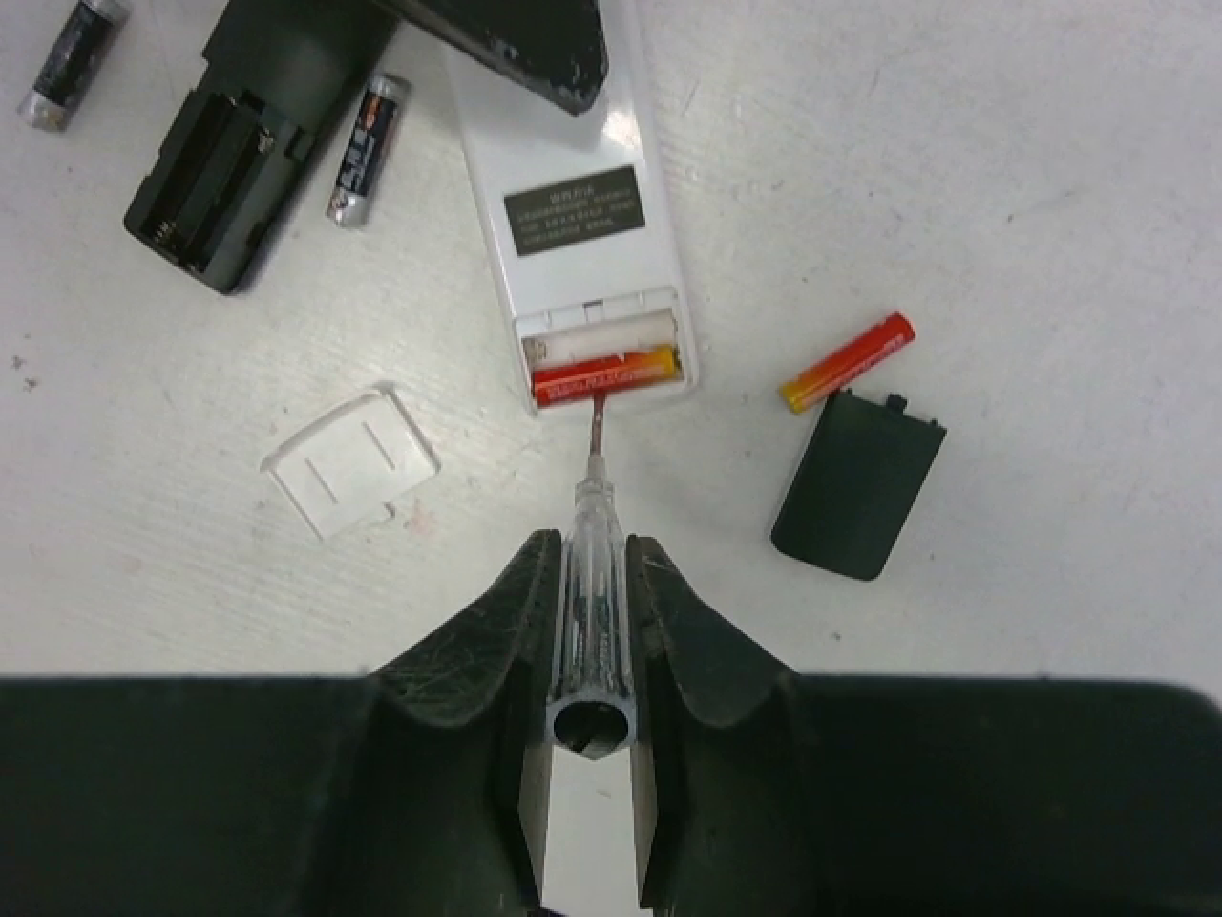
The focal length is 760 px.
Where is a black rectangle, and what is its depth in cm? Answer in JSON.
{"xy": [587, 209], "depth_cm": 20.7}
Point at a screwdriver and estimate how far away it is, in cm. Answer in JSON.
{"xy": [592, 698], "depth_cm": 11.4}
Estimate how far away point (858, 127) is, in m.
0.218
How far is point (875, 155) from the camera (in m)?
0.220
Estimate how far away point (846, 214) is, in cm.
22.4
